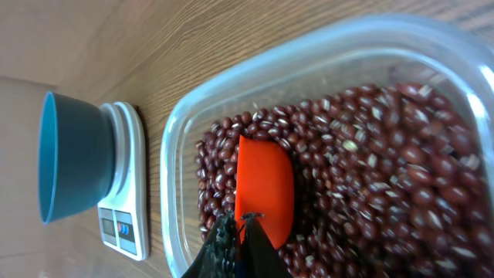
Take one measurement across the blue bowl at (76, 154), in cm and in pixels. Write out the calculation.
True span ≈ 13.8 cm
Opposite edges: (76, 100), (76, 212)
Apparent span = 212 − 100 = 112 px
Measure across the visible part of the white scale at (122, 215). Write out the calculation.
True span ≈ 21.4 cm
Opposite edges: (118, 102), (124, 253)
Apparent span = √((124 − 118)² + (253 − 102)²) = 151 px
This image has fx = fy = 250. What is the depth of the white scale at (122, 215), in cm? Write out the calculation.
Depth = focal length × true span ÷ apparent span = 250 × 21.4 ÷ 151 = 35.4 cm
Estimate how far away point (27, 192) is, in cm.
91.0
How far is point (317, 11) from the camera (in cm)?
16.7
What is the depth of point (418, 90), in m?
0.091
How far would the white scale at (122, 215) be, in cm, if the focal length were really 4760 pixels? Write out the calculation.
Depth = focal length × true span ÷ apparent span = 4760 × 21.4 ÷ 151 = 674.6 cm
